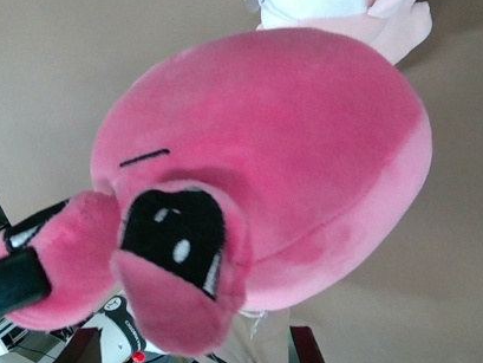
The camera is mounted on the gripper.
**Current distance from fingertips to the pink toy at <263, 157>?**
approx 8.5 centimetres

